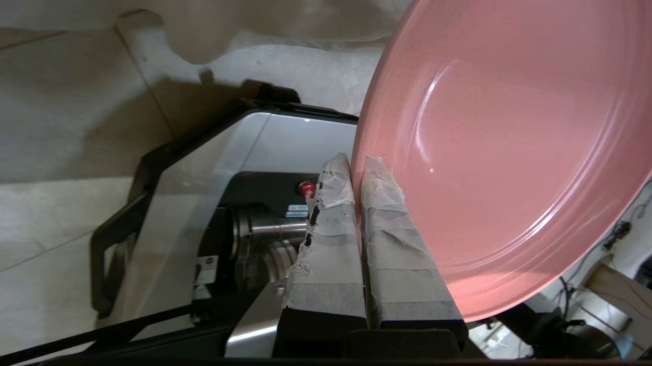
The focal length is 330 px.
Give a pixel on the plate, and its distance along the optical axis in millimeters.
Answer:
(509, 153), 183 millimeters

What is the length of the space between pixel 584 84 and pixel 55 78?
26.20 inches

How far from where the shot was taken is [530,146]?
0.610 ft

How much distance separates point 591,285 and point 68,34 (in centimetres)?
331.0

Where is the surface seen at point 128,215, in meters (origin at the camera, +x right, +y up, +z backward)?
(-0.269, -0.038, -0.448)

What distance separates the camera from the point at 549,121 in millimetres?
183

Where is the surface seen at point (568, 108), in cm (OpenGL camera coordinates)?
(13.5, 4.5, -18.2)

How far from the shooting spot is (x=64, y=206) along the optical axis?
0.60m

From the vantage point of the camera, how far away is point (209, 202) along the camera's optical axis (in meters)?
0.46

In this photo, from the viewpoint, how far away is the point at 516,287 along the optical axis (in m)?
0.19

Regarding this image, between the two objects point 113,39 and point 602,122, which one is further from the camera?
point 113,39

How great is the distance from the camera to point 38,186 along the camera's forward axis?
1.871 feet

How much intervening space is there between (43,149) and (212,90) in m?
0.29

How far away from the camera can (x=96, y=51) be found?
0.52m

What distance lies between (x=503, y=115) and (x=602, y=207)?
0.09 meters

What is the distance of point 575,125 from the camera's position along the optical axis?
188 mm

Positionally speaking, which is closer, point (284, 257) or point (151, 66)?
point (284, 257)

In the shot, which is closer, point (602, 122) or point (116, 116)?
point (602, 122)
